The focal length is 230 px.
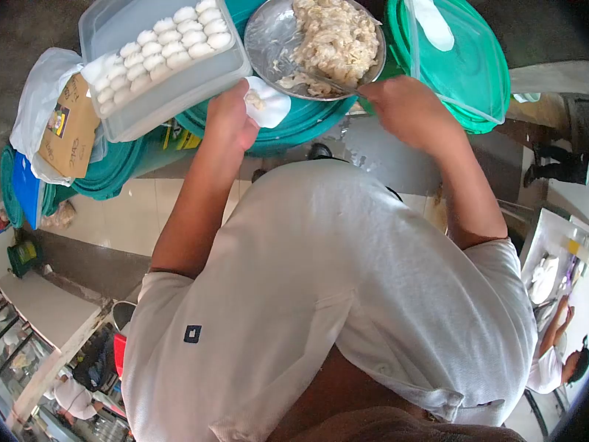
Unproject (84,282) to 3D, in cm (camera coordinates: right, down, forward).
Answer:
(-233.2, 73.4, 163.6)

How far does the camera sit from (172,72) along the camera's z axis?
0.27 metres

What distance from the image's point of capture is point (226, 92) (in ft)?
0.86

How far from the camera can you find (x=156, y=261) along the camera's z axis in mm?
291

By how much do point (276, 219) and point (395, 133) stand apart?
17.3 cm

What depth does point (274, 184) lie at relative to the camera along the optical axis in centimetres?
29.4

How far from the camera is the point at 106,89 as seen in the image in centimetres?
25.6

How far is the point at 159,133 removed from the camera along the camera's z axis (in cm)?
47.8

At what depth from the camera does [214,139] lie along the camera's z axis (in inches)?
10.41

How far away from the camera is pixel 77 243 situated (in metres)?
1.52

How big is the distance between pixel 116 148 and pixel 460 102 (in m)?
0.84

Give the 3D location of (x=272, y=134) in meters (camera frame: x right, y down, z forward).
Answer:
(-0.041, -0.166, 0.413)

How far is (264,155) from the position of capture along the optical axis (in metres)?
0.44

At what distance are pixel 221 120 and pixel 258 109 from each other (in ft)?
0.31

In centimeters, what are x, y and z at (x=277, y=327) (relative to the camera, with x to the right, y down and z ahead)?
(-1.2, 8.0, 15.5)
